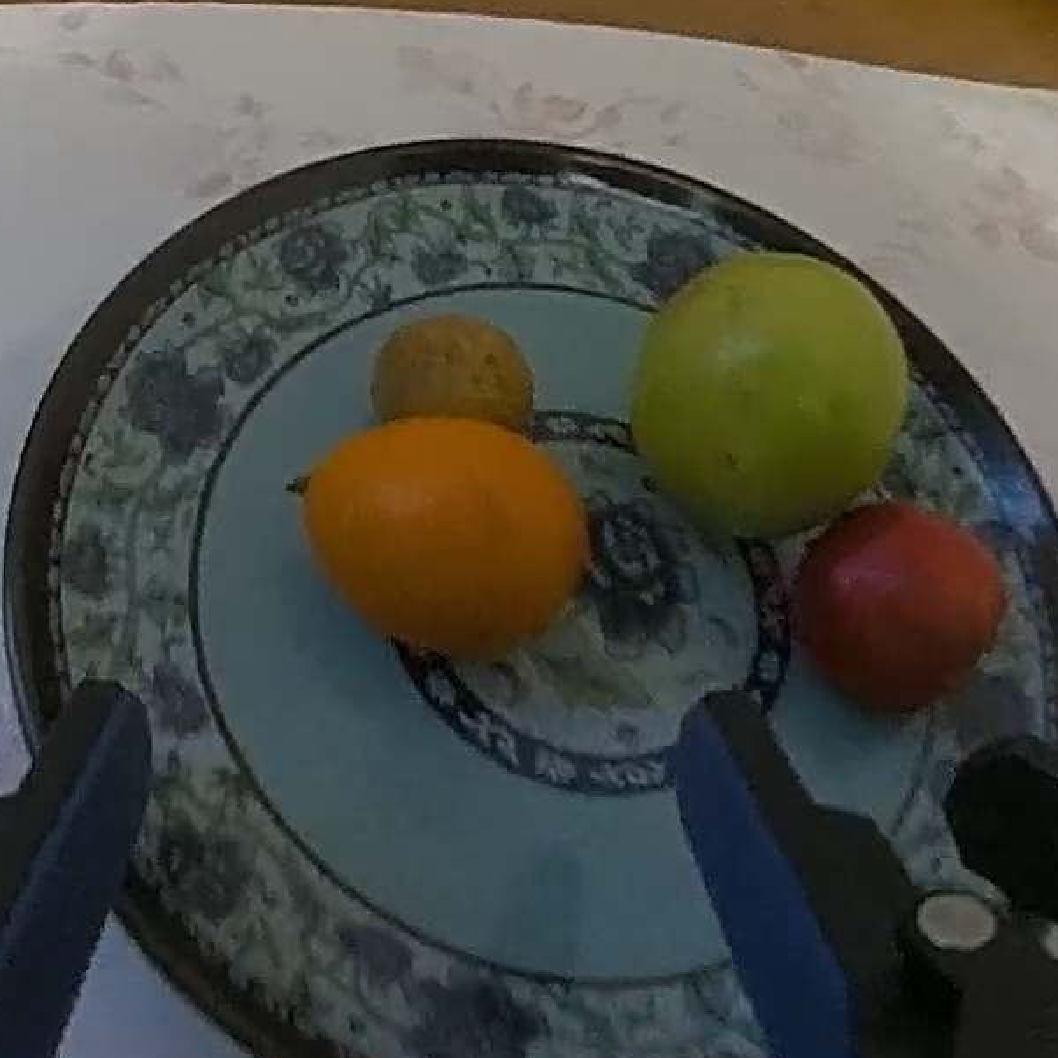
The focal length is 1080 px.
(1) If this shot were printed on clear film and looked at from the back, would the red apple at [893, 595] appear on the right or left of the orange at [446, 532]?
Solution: left
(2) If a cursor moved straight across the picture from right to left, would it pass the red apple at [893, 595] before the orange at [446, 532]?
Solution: yes
